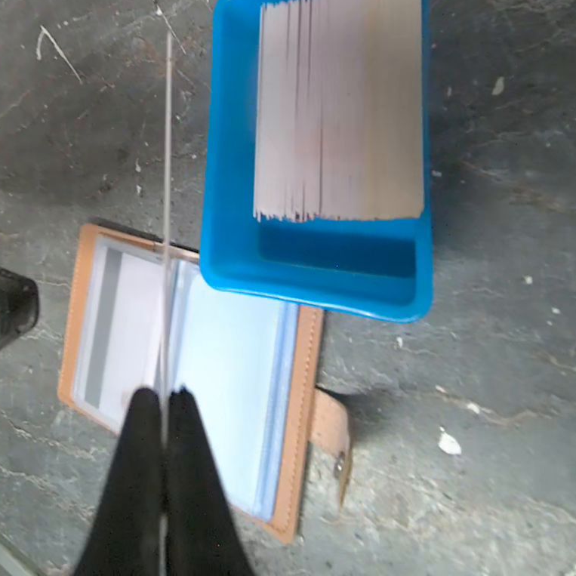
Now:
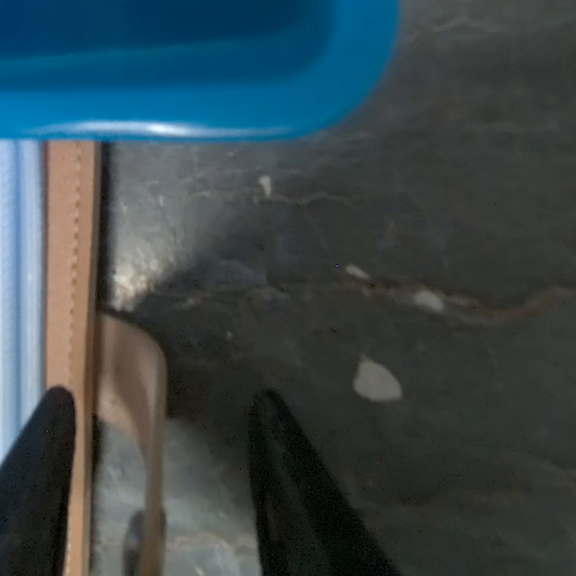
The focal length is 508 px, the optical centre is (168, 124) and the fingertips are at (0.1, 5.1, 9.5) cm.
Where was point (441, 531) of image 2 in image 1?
[481, 527]
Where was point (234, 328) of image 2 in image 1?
[382, 407]
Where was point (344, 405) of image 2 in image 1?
[434, 453]
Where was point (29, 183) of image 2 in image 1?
[290, 320]
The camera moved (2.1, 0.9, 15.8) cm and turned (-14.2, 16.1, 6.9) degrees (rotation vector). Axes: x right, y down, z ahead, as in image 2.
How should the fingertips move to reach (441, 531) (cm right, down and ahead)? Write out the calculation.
Same point in image 1: (481, 527)
Lens distortion: small, but non-square pixels can throw off triangulation
Estimated depth ≈ 8.9 cm
Right of the camera ≈ 4.8 cm
Down from the camera ≈ 6.7 cm
From the fingertips = (right, down, depth) - fingertips = (4.8, 6.7, 8.9) - (0.1, 5.1, 9.5) = (4.7, 1.6, -0.6) cm
Between the fingers? maybe
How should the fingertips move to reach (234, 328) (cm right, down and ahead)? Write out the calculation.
Same point in image 1: (382, 407)
Lens distortion: small, but non-square pixels can throw off triangulation
Estimated depth ≈ 9.8 cm
Right of the camera ≈ 1.3 cm
Down from the camera ≈ 3.7 cm
From the fingertips = (right, down, depth) - fingertips = (1.3, 3.7, 9.8) - (0.1, 5.1, 9.5) = (1.2, -1.4, 0.3) cm
Between the fingers? maybe
